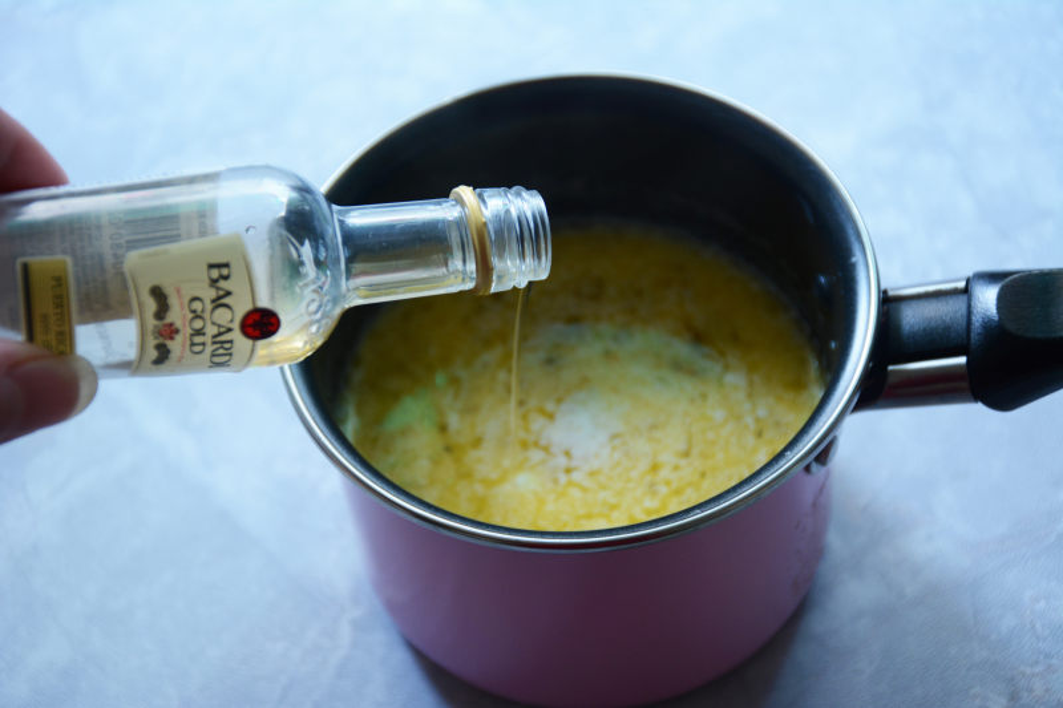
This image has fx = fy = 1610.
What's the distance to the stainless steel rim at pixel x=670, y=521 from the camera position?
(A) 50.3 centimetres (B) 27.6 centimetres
B
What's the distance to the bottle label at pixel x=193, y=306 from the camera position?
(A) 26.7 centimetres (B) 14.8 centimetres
A
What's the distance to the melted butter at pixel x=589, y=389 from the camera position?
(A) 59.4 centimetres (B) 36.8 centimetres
B
